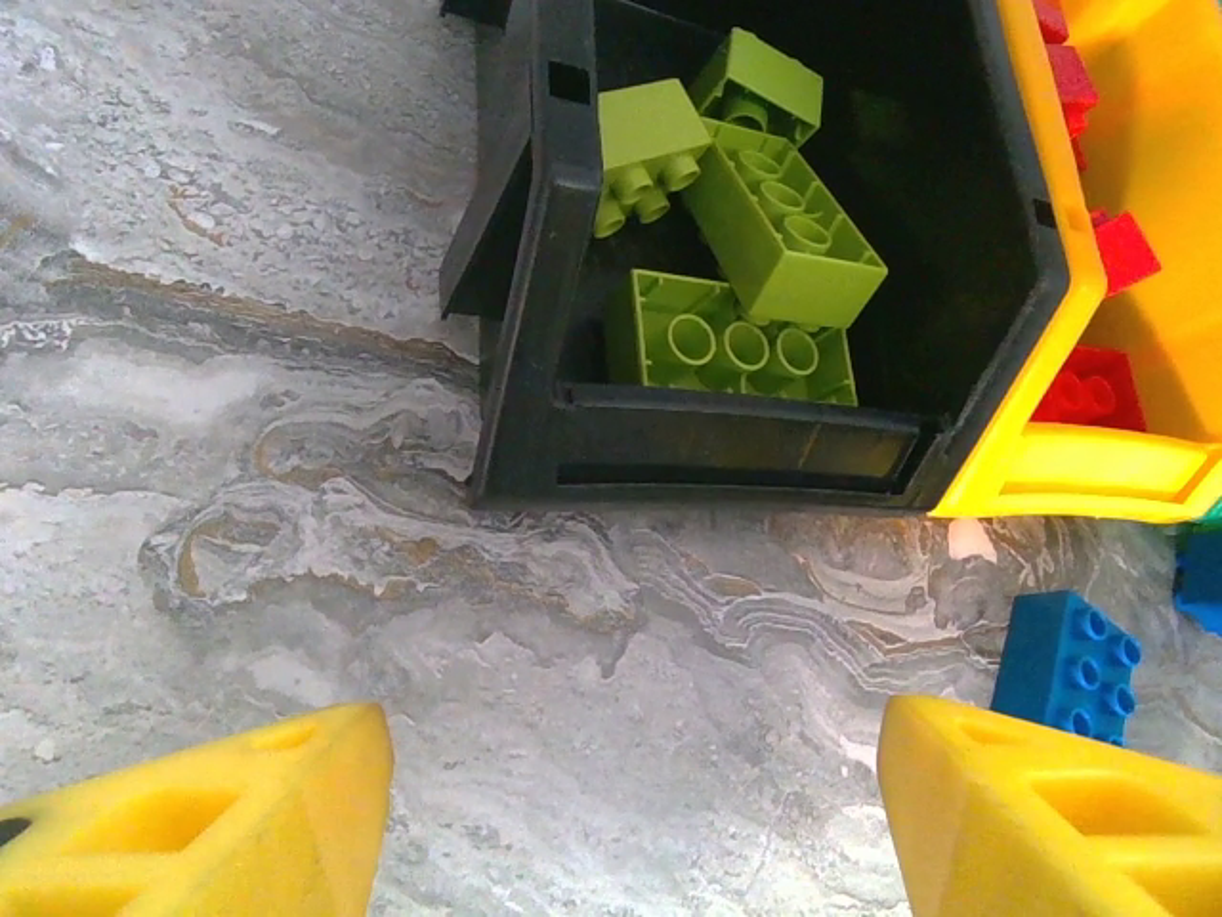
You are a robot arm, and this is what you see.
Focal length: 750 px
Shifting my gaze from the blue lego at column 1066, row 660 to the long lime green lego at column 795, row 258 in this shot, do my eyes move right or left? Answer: left
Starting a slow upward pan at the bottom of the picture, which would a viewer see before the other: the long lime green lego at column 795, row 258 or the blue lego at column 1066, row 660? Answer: the blue lego
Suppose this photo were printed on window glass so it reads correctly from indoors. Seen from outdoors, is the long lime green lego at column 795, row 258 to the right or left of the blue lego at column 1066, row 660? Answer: right
